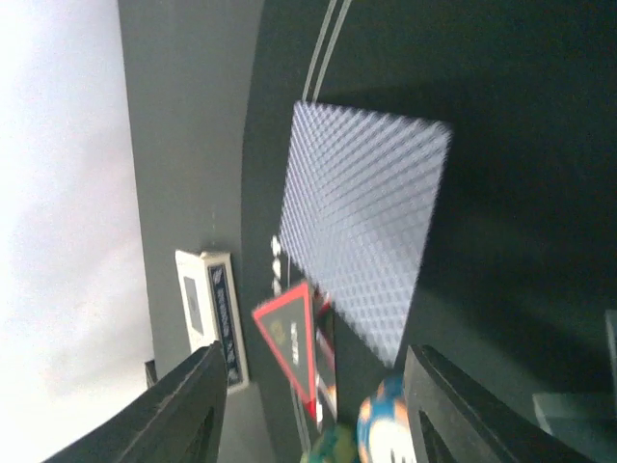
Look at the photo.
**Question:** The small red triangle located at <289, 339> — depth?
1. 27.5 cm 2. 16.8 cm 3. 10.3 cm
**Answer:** 2. 16.8 cm

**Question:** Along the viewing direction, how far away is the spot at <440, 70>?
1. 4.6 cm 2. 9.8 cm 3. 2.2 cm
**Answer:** 2. 9.8 cm

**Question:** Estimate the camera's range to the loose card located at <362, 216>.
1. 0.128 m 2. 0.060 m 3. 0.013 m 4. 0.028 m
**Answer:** 1. 0.128 m

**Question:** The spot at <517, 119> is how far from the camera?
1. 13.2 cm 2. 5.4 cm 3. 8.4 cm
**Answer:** 3. 8.4 cm

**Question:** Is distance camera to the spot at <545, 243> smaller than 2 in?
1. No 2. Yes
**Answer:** 1. No

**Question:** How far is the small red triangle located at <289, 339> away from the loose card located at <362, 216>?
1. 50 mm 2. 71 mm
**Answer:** 2. 71 mm

